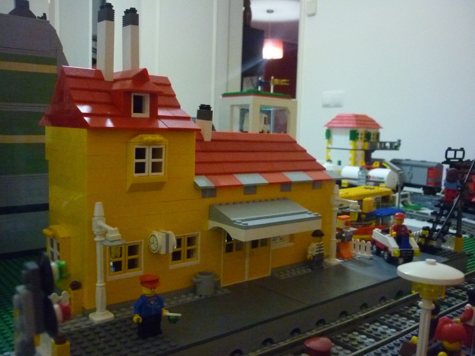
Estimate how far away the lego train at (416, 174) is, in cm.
133.6
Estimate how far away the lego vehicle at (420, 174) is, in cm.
133.6
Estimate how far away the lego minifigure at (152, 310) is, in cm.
32.0
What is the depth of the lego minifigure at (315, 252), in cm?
47.6
